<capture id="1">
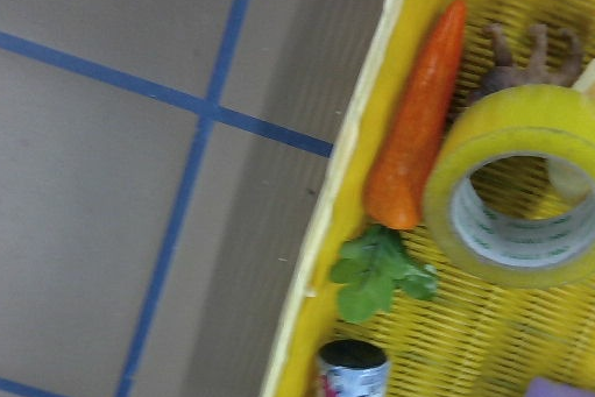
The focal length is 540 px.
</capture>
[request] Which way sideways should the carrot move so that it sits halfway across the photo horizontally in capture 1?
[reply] left
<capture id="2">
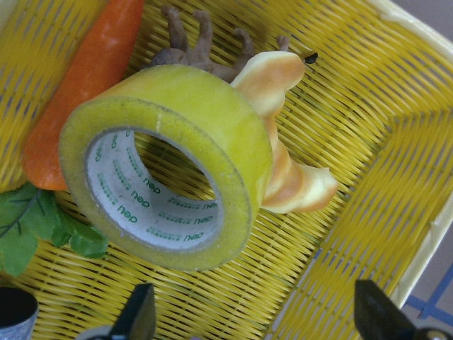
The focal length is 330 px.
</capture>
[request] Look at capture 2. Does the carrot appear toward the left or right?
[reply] left
